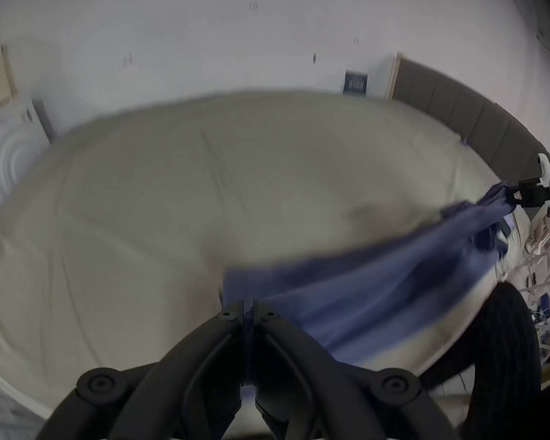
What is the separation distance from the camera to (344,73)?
1.001m

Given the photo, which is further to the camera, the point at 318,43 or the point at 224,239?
the point at 318,43

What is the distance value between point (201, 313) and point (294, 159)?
0.367 meters

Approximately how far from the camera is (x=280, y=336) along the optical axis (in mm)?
74

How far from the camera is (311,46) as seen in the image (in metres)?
0.846

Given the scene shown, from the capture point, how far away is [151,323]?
20.5 cm

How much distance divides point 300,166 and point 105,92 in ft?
3.654

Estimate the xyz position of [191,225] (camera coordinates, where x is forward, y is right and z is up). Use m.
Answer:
(0.309, -0.134, -0.009)

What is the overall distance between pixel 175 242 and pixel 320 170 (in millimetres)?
326

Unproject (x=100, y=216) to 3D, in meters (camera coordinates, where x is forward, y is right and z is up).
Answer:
(0.297, -0.334, 0.005)

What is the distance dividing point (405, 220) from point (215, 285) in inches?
14.50

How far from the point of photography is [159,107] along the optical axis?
27.50 inches

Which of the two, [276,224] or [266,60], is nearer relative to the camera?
[276,224]

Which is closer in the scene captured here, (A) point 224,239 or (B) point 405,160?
(A) point 224,239

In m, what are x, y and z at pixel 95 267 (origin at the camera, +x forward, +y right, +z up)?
(0.233, -0.281, -0.080)

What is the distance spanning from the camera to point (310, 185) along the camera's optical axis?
39.6 centimetres

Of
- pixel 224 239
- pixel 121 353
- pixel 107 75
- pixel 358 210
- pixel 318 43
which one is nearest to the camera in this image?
pixel 121 353

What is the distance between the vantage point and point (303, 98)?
79.4 centimetres

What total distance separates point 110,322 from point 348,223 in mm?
398

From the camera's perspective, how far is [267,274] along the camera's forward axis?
0.258 meters

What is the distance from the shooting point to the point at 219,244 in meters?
0.292

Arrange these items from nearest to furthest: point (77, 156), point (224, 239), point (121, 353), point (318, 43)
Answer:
1. point (121, 353)
2. point (224, 239)
3. point (77, 156)
4. point (318, 43)
